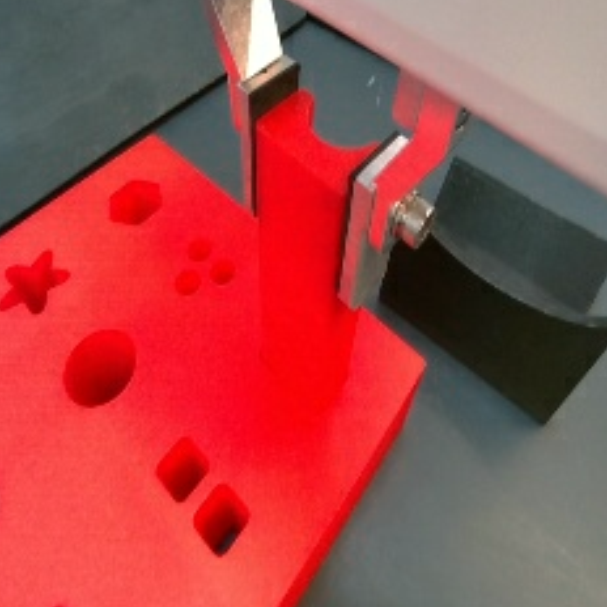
Prompt: So which is further, the spot at column 357, row 90 or the spot at column 576, row 469?
Response: The more distant is the spot at column 357, row 90.

Prompt: I need the actual distance from the spot at column 519, row 474 to the spot at column 171, row 357, not the on-screen one.
Response: Somewhere around 0.195m.

Prompt: Work out how far the spot at column 171, row 357 is from the camera's viewpoint.
Response: Its depth is about 0.200m.

